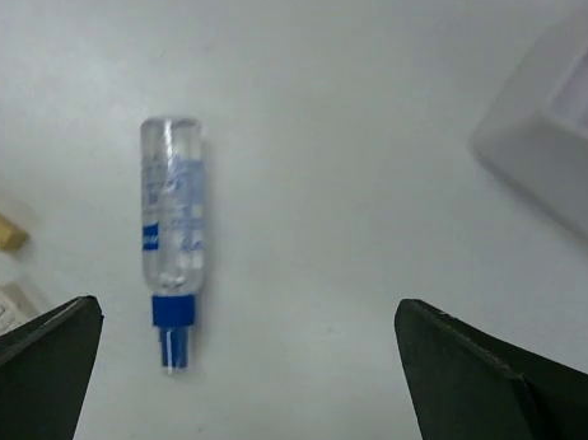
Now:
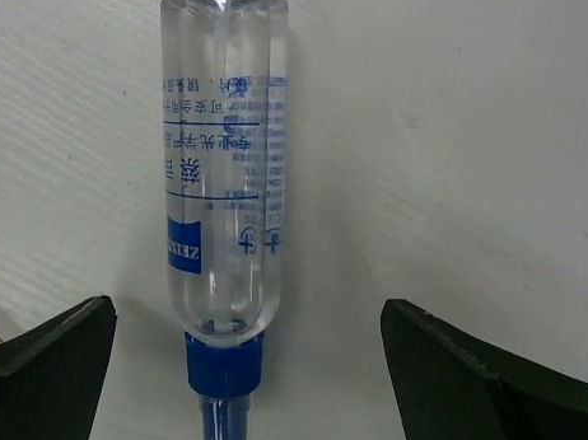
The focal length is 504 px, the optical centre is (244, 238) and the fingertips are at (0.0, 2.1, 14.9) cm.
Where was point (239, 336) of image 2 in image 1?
[181, 289]
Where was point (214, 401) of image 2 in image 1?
[167, 330]
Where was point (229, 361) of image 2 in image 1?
[175, 305]
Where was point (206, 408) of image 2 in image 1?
[163, 336]
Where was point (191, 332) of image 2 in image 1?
[154, 291]
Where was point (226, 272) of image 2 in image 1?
[172, 252]
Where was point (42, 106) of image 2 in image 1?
[76, 179]
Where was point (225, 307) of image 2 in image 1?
[172, 272]
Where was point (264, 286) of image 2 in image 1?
[193, 263]
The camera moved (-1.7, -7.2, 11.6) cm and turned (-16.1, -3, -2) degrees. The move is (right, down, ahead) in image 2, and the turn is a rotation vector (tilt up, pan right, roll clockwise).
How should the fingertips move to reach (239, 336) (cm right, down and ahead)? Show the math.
Match in image 1: (181, 289)
Lens distortion: small
Corrected for the turn = (181, 289) rotated by (16.1, 3, 2) degrees = (208, 145)
Parallax in y = 145 - 336 = -191 px
Pixels from centre = 145 - 238 = -93 px
Depth = (focal length × move down - pixels from centre × move ahead) / parallax = (504 × (-7.2) - (-93) × 11.6) / (-191) = (-3628.8 - (-1078.8)) / (-191) = -2550 / (-191) = 13.4 cm
Right of the camera = (x - centre x) × depth / focal length = (239 - 244) × 13.4 / 504 = -0.1 cm
Down from the camera = (y - centre y) × depth / focal length = (336 - 238) × 13.4 / 504 = 2.6 cm
From the fingertips = (right, down, depth) - fingertips = (-0.1, 2.6, 13.4) - (0.0, 2.1, 14.9) = (-0.1, 0.5, -1.5) cm
Between the fingers? yes
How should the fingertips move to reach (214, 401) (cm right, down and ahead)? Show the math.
Match in image 1: (167, 330)
Lens distortion: small
Corrected for the turn = (167, 330) rotated by (16.1, 3, 2) degrees = (194, 185)
Parallax in y = 185 - 401 = -216 px
Pixels from centre = 185 - 238 = -53 px
Depth = (focal length × move down - pixels from centre × move ahead) / parallax = (504 × (-7.2) - (-53) × 11.6) / (-216) = (-3628.8 - (-614.8)) / (-216) = -3014 / (-216) = 14.0 cm
Right of the camera = (x - centre x) × depth / focal length = (214 - 244) × 14.0 / 504 = -0.8 cm
Down from the camera = (y - centre y) × depth / focal length = (401 - 238) × 14.0 / 504 = 4.5 cm
From the fingertips = (right, down, depth) - fingertips = (-0.8, 4.5, 14.0) - (0.0, 2.1, 14.9) = (-0.8, 2.4, -0.9) cm
Between the fingers? yes
